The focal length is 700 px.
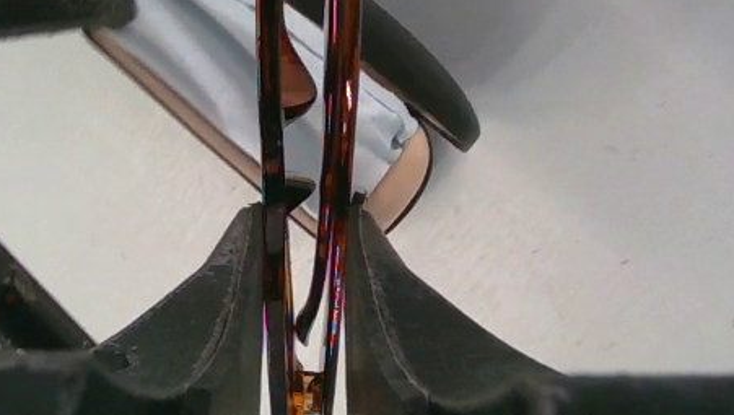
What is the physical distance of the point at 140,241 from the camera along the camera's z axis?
1.064ft

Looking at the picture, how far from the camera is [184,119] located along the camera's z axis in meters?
0.284

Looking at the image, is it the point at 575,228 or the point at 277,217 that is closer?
the point at 277,217

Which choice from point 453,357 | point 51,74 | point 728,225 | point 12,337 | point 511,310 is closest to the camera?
point 453,357

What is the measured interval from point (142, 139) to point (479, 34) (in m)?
0.157

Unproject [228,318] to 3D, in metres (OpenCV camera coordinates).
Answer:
(-0.017, 0.014, 0.087)

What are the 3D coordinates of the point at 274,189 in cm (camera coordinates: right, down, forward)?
(-1.8, -0.4, 13.3)

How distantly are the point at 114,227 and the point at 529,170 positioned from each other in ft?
0.632

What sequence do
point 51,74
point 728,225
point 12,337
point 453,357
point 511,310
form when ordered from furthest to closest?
point 12,337 > point 51,74 > point 511,310 > point 728,225 > point 453,357

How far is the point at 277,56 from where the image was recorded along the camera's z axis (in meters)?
0.127

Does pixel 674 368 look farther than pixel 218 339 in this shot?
Yes

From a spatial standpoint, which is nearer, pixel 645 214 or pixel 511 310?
pixel 645 214

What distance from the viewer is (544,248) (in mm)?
265

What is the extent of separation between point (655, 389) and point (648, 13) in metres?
0.228

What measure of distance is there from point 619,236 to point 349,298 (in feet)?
0.575

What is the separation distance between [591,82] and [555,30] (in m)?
0.022

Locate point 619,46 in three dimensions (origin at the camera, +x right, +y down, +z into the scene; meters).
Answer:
(0.085, -0.055, 0.240)

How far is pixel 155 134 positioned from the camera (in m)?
0.308

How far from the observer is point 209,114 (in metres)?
0.274

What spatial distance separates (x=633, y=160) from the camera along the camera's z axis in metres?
0.248

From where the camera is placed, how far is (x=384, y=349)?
0.256 feet

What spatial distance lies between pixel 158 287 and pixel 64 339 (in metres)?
0.076

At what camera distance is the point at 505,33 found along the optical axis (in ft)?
0.821
